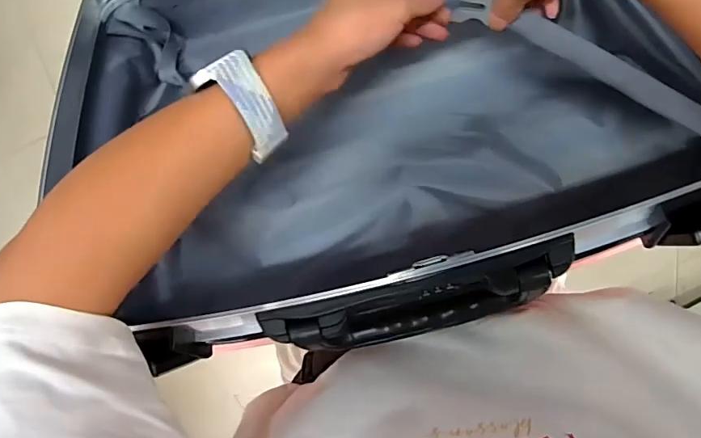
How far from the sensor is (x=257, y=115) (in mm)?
274

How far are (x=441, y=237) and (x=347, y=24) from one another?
21.6cm

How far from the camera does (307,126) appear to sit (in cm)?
50.6

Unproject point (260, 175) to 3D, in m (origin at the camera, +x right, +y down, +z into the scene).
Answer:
(-0.090, -0.042, 0.493)

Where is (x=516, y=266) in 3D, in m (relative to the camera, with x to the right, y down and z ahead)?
(0.094, 0.029, 0.274)

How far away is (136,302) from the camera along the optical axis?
0.468 meters

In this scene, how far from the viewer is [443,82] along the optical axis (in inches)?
18.61

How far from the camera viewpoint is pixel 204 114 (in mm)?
256

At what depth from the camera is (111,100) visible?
502 millimetres

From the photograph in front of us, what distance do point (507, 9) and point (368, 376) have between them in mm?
272

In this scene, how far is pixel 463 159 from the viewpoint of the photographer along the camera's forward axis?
44.3 centimetres

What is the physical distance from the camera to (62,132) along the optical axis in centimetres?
41.7

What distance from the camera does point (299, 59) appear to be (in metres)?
0.277

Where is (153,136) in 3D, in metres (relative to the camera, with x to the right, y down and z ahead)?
(-0.105, -0.041, 0.248)
